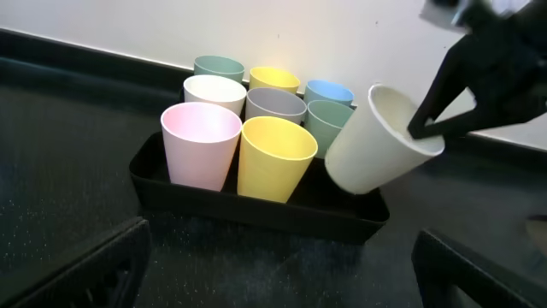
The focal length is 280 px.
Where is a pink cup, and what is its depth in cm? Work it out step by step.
Pixel: (202, 125)
Opposite edges: (190, 186), (204, 102)
Apparent size = sqrt((204 - 190)^2 + (186 - 102)^2) = 85 px
Real size ≈ 9.2 cm
Depth = focal length * real size / apparent size = 280 * 9.2 / 85 = 30.3 cm
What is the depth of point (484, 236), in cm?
36.3
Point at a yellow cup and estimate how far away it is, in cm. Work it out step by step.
Pixel: (267, 158)
Opposite edges: (240, 153), (307, 165)
Apparent size = sqrt((307 - 240)^2 + (165 - 153)^2) = 68 px
Real size ≈ 6.8 cm
Depth = focal length * real size / apparent size = 280 * 6.8 / 68 = 28.0 cm
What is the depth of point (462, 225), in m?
0.373
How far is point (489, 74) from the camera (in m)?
0.170
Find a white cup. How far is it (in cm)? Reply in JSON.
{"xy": [374, 152], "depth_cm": 25.3}
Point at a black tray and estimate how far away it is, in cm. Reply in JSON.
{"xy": [331, 214], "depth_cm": 28.1}
